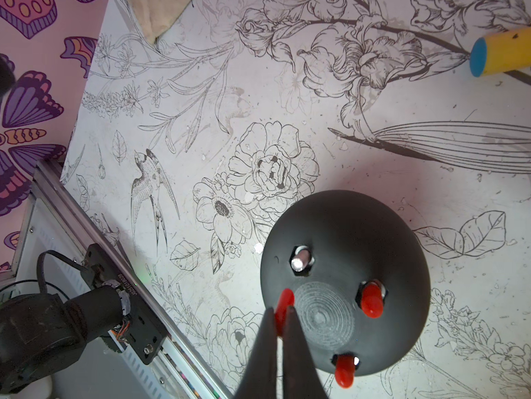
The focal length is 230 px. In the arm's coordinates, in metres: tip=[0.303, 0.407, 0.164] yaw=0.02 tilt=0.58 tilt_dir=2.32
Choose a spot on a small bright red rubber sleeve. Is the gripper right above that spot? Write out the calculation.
Small bright red rubber sleeve: pixel (372, 305)
Going straight down, the gripper lands at: (305, 285)
Gap right in the picture: about 0.034 m
Gap up in the picture: about -0.001 m
Picture right, in the arm's axes = (cos(yaw), sin(yaw)) = (cos(0.02), sin(0.02)) = (1.000, 0.020)
Picture up, in the arm's axes = (-sin(yaw), cos(yaw)) = (-0.020, 1.000)
Move = gap right * picture right + gap up * picture up = 0.034 * (1.000, 0.020) + (-0.001) * (-0.020, 1.000) = (0.034, 0.000) m
Target = tip + move = (0.303, 0.407) + (0.034, 0.000) = (0.337, 0.407) m
Distance to move = sqrt(0.034^2 + 0.000^2) = 0.034 m
Lined up (within 0.02 m)? 0.034 >= 0.02, so no
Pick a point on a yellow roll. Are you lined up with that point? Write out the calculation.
Yellow roll: pixel (490, 53)
Going straight down, the gripper lands at: (305, 285)
Gap right in the picture: about 0.105 m
Gap up in the picture: about 0.137 m
Picture right, in the arm's axes = (cos(yaw), sin(yaw)) = (cos(0.02), sin(0.02)) = (1.000, 0.020)
Picture up, in the arm's axes = (-sin(yaw), cos(yaw)) = (-0.020, 1.000)
Move = gap right * picture right + gap up * picture up = 0.105 * (1.000, 0.020) + 0.137 * (-0.020, 1.000) = (0.102, 0.139) m
Target = tip + move = (0.303, 0.407) + (0.102, 0.139) = (0.405, 0.546) m
Distance to move = sqrt(0.102^2 + 0.139^2) = 0.172 m
Lined up (within 0.02 m)? 0.172 >= 0.02, so no
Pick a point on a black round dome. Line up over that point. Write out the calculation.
Black round dome: pixel (363, 245)
Going straight down, the gripper lands at: (305, 285)
Gap right in the picture: about 0.028 m
Gap up in the picture: about 0.020 m
Picture right, in the arm's axes = (cos(yaw), sin(yaw)) = (cos(0.02), sin(0.02)) = (1.000, 0.020)
Picture up, in the arm's axes = (-sin(yaw), cos(yaw)) = (-0.020, 1.000)
Move = gap right * picture right + gap up * picture up = 0.028 * (1.000, 0.020) + 0.020 * (-0.020, 1.000) = (0.028, 0.021) m
Target = tip + move = (0.303, 0.407) + (0.028, 0.021) = (0.331, 0.428) m
Distance to move = sqrt(0.028^2 + 0.021^2) = 0.035 m
Lined up already (within 0.02 m)? 0.035 >= 0.02, so no
